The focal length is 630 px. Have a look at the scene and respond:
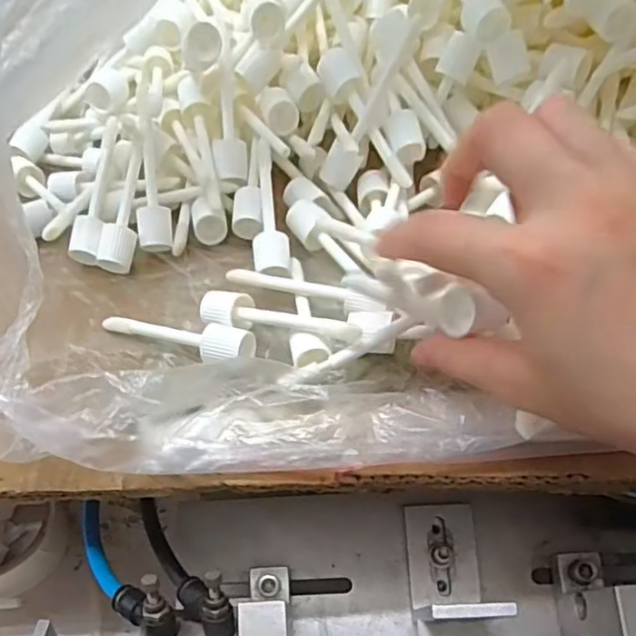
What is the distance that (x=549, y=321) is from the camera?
0.201 meters

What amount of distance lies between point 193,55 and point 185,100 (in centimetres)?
2.8

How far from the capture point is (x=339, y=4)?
1.278 ft

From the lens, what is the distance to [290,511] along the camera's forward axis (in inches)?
12.81

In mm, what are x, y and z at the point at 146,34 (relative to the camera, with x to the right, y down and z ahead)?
(-106, -159, 426)

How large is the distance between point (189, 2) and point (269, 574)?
0.346m

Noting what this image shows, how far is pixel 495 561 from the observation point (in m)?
0.312

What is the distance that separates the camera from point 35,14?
24.7 cm

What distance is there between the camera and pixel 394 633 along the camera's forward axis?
0.963 ft

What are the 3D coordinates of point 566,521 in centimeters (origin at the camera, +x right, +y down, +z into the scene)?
(13.2, 11.2, 32.8)

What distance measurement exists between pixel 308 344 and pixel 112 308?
0.389ft

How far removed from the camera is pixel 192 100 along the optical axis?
384mm

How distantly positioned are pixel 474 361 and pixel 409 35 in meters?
0.183

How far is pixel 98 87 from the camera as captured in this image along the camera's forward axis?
15.81 inches

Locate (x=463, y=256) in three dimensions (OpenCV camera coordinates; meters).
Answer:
(0.046, -0.015, 0.218)

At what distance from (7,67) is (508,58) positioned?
0.248 meters

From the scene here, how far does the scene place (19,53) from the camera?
0.246 m

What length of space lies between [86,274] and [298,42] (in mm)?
184
